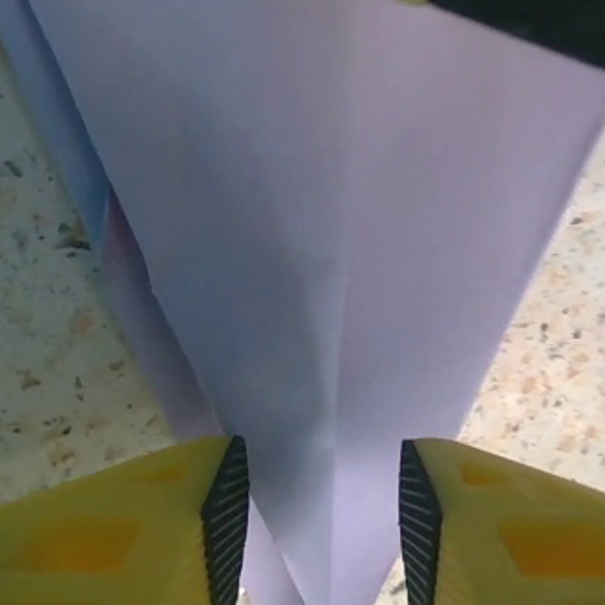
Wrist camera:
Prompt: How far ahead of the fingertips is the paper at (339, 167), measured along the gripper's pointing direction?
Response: Along where the gripper points, the separation between its tips and the paper at (339, 167) is 3 cm.

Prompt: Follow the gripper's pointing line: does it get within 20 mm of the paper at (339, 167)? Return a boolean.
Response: false

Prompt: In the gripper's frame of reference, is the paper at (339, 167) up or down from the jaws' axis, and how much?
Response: The up/down offset of the paper at (339, 167) from the tool axis, in gripper coordinates, is 3 cm up.

